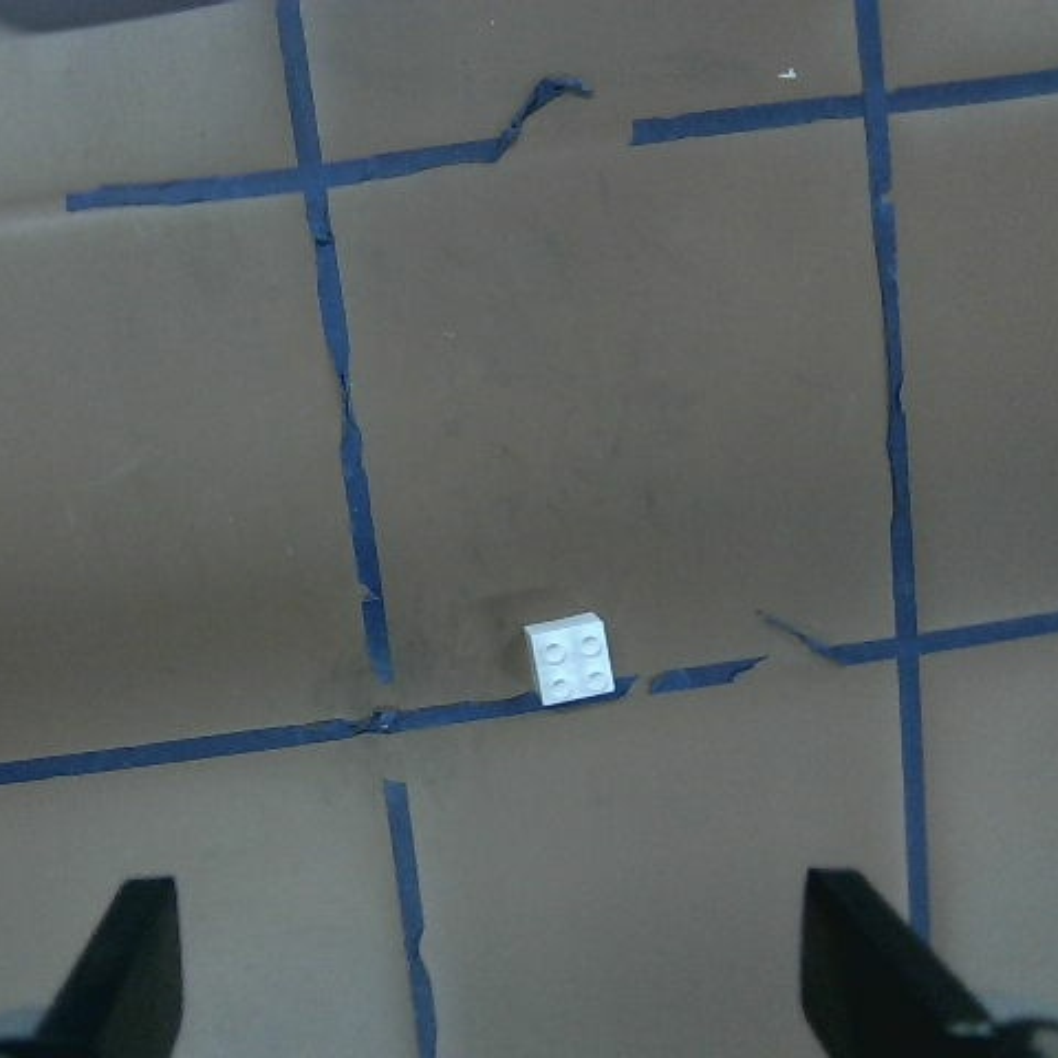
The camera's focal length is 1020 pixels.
| object width the block | 0.032 metres |
| depth to the block | 0.436 metres |
